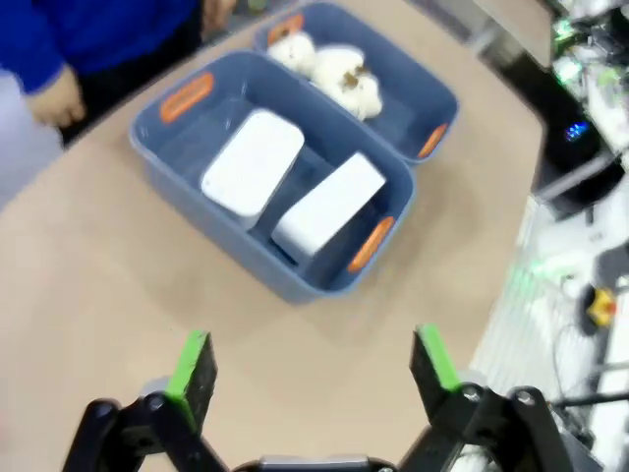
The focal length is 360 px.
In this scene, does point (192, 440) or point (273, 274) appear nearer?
point (192, 440)

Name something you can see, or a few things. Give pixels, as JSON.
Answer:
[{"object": "basket", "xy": [285, 285]}]

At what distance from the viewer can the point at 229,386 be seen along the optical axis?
0.348 m

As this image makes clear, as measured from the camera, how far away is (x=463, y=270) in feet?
1.645

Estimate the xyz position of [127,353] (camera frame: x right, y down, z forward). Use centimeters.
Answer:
(-19.5, 11.7, 32.4)

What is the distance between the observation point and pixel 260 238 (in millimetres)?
407

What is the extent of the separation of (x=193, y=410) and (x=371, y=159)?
36.9cm

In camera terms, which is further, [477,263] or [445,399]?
[477,263]

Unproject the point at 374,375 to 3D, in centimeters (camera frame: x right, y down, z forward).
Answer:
(7.3, 16.1, 40.4)

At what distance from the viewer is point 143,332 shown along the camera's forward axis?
1.107 ft

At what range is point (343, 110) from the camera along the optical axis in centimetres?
39.6

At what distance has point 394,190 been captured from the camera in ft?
1.393

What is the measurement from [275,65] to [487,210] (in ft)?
1.367

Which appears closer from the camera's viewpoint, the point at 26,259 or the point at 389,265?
the point at 26,259

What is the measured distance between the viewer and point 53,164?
354 millimetres

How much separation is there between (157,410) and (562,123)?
2971mm

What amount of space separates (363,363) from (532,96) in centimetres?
286.4

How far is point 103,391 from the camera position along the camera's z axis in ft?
0.987
